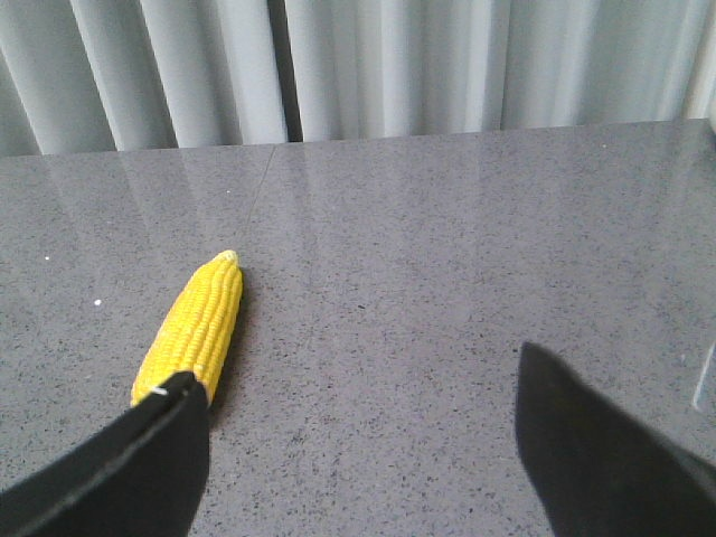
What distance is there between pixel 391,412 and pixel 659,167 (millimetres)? About 456 mm.
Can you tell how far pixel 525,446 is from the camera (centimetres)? About 11.4 cm.
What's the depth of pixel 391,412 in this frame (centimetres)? About 36.4 cm.
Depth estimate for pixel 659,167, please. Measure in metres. About 0.621 m.
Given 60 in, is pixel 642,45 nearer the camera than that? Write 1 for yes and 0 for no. 1
